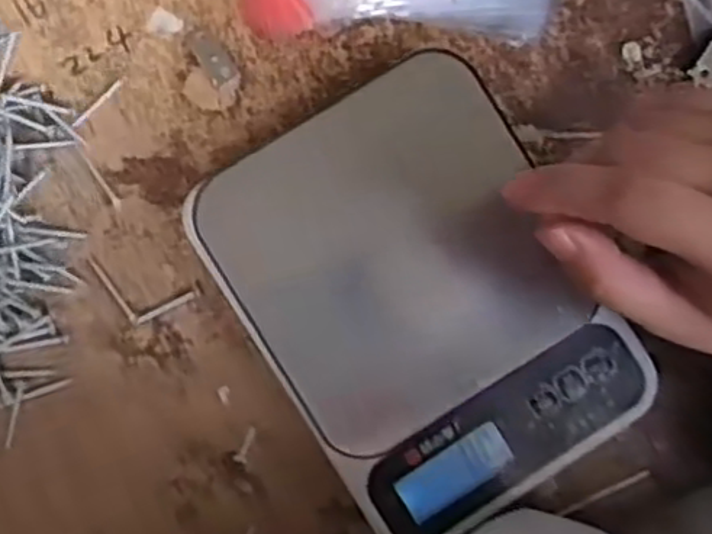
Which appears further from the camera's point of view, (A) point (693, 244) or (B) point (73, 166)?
(B) point (73, 166)

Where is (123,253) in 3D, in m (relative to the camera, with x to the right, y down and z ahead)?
(-0.107, -0.006, 0.411)

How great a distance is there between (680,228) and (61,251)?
26.7 cm

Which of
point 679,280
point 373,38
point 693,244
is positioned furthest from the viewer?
point 373,38

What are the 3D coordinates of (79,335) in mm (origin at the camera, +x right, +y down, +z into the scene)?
(-126, 31, 406)

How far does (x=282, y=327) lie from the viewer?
1.261ft

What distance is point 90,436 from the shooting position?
407 mm

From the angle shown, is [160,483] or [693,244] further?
[160,483]

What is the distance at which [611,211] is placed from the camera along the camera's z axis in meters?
0.28

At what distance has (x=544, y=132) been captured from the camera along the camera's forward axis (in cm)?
43.4

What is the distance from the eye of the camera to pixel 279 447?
1.357 feet

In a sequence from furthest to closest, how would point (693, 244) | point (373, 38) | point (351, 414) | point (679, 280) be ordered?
point (373, 38) → point (351, 414) → point (679, 280) → point (693, 244)

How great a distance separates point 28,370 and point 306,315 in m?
0.13

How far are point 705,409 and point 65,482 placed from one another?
0.29 metres

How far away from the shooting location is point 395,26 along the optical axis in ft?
1.40

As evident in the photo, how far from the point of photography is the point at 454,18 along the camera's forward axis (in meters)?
0.42

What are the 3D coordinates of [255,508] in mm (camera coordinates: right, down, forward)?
(-46, 111, 415)

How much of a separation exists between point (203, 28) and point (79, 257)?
121 millimetres

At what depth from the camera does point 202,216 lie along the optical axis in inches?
15.01

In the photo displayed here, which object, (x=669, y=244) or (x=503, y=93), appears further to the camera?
(x=503, y=93)

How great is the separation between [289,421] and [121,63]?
0.18 m

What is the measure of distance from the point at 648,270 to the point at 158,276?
0.22 metres

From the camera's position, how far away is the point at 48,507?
40.5 centimetres
